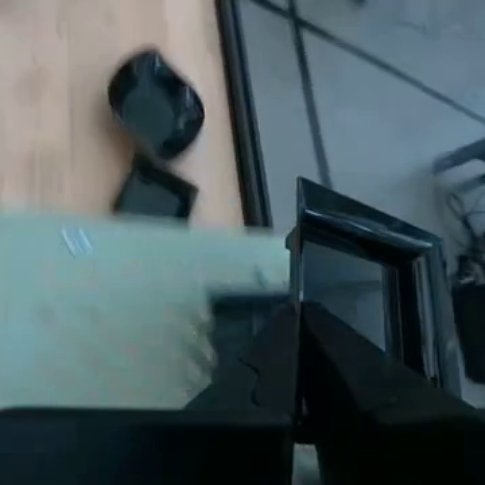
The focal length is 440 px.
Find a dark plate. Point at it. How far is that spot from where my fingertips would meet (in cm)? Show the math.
Where the fingertips would meet: at (293, 320), depth: about 10.9 cm
Dark plate: at (155, 103), depth: about 36.9 cm
Forward = object depth - fingertip depth = 36.9 - 10.9 = 26.0 cm
Right of the fingertips: about -9.1 cm
Down from the fingertips: about -13.9 cm
Total distance = sqrt(forward^2 + right^2 + down^2) = sqrt(26.0^2 + (-9.1)^2 + (-13.9)^2) = 30.9 cm
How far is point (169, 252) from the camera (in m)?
0.187
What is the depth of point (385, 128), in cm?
240.7
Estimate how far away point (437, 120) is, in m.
2.841
